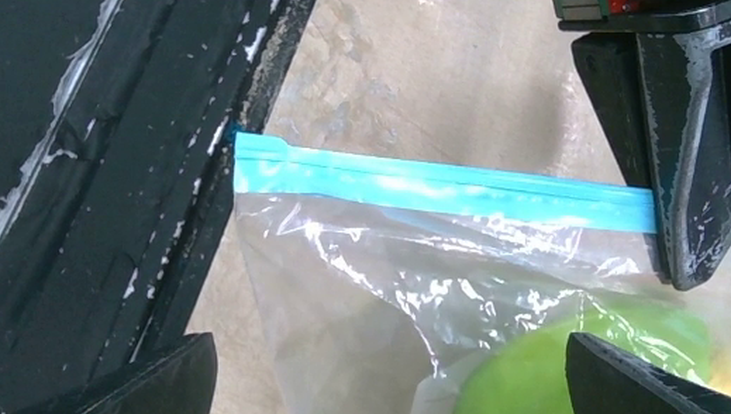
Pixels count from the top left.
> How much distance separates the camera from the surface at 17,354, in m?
about 0.236 metres
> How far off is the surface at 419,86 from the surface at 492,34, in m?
about 0.049 metres
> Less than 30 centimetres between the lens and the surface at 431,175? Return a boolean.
true
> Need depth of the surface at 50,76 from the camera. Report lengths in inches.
about 9.9 inches
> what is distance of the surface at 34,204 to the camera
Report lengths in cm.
about 24.4 centimetres
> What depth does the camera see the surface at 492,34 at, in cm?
about 30.1 centimetres
